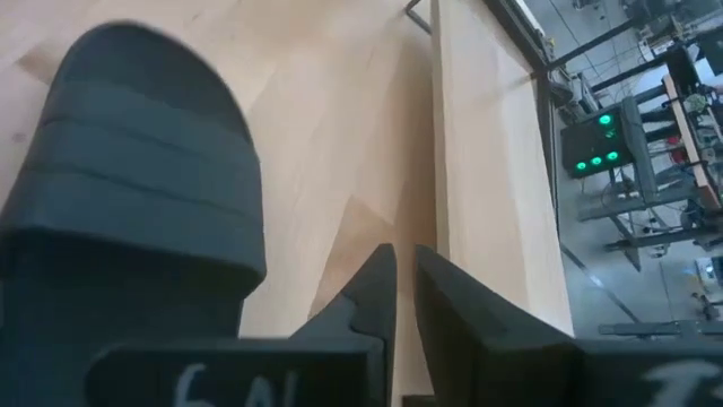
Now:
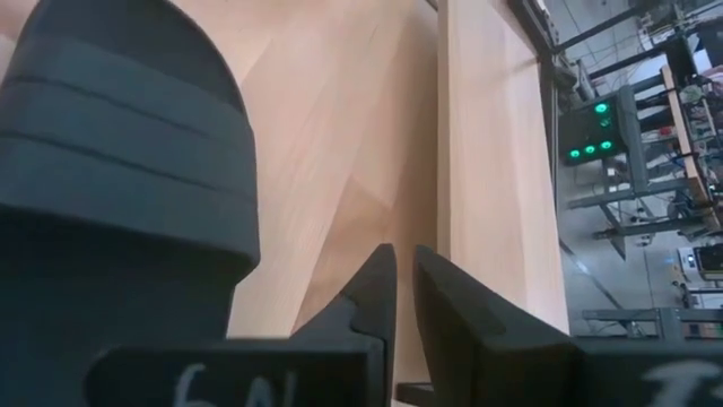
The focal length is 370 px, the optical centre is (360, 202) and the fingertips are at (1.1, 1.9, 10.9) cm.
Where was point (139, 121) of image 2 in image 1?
[156, 151]
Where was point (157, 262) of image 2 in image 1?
[172, 277]
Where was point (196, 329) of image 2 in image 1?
[203, 335]
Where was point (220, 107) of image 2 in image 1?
[228, 136]
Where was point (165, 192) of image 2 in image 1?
[179, 213]
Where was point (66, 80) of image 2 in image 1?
[93, 119]
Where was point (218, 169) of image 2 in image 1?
[226, 191]
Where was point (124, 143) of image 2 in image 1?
[144, 170]
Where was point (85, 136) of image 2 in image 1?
[109, 166]
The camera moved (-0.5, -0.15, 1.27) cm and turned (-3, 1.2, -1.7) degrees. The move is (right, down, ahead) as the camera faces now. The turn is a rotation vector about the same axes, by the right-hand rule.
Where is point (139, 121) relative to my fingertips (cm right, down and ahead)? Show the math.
Match in image 1: (156, 151)
Lens distortion: small
Corrected for the turn = (156, 151) rotated by (3, -1.2, 1.7) degrees = (146, 124)
Disparity in x = 146 - 139 = 7 px, too small to triangulate
Depth ≈ 12.7 cm
Right of the camera = (x - centre x) * depth / focal length = (139 - 360) * 12.7 / 370 = -7.6 cm
Down from the camera = (y - centre y) * depth / focal length = (121 - 202) * 12.7 / 370 = -2.8 cm
From the fingertips = (right, down, depth) - fingertips = (-7.6, -2.8, 12.7) - (1.1, 1.9, 10.9) = (-8.7, -4.7, 1.8) cm
Between the fingers? no
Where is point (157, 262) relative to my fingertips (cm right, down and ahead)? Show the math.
Match in image 1: (172, 277)
Lens distortion: small
Corrected for the turn = (172, 277) rotated by (3, -1.2, 1.7) degrees = (162, 252)
Disparity in y = 252 - 262 = -10 px
Pixels from centre = 252 - 202 = 50 px
Depth = (focal length * move down - pixels from centre * move ahead) / disparity = (370 * (-0.15) - 50 * 1.27) / (-10) = (-55.5 - 63.5) / (-10) = -119 / (-10) = 11.9 cm
Right of the camera = (x - centre x) * depth / focal length = (157 - 360) * 11.9 / 370 = -6.5 cm
Down from the camera = (y - centre y) * depth / focal length = (262 - 202) * 11.9 / 370 = 1.9 cm
From the fingertips = (right, down, depth) - fingertips = (-6.5, 1.9, 11.9) - (1.1, 1.9, 10.9) = (-7.6, 0.0, 1.0) cm
Between the fingers? no
